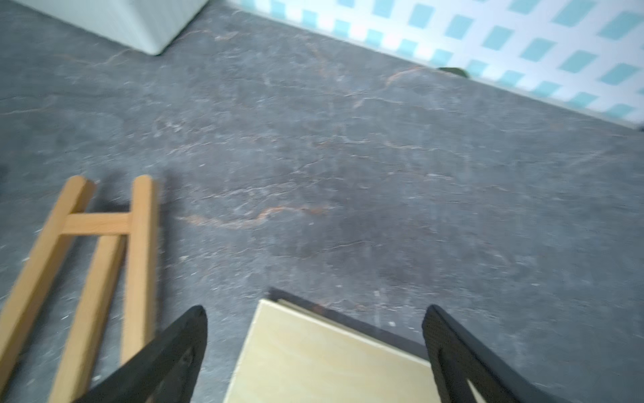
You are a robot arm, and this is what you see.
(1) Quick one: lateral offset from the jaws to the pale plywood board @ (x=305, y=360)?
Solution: 1.3 cm left.
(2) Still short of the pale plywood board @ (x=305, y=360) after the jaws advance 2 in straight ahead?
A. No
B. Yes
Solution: B
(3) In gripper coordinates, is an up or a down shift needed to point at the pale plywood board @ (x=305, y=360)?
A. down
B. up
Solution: A
